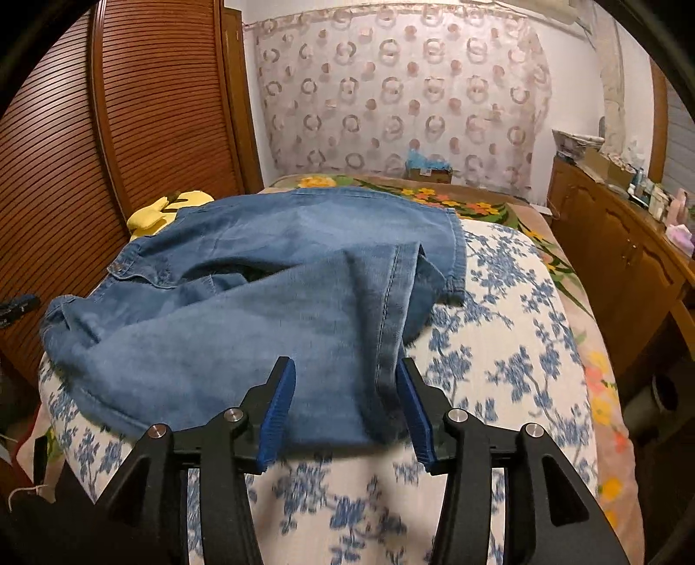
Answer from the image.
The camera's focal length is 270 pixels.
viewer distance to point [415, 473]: 0.137 meters
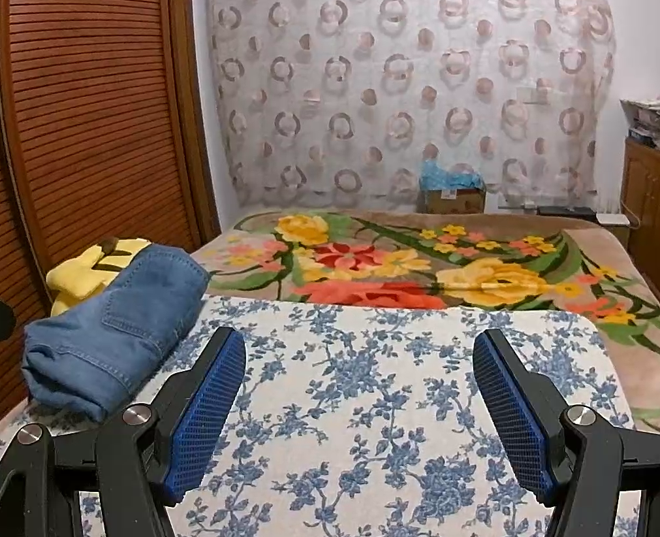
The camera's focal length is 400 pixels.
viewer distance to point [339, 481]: 0.336 meters
